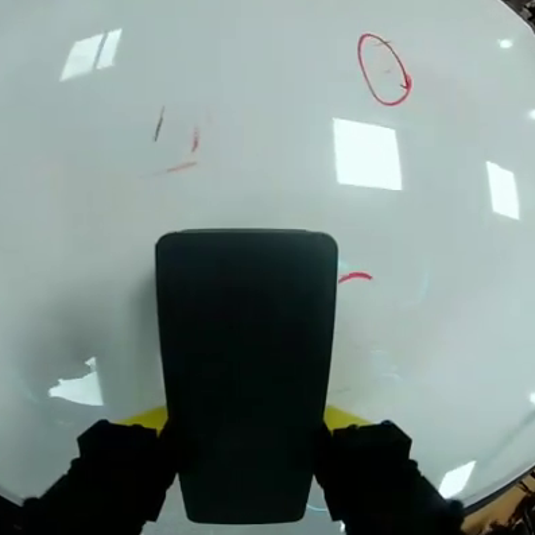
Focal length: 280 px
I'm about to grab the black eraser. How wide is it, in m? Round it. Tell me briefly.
Somewhere near 0.05 meters.

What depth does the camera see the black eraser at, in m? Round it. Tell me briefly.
0.08 meters, roughly.

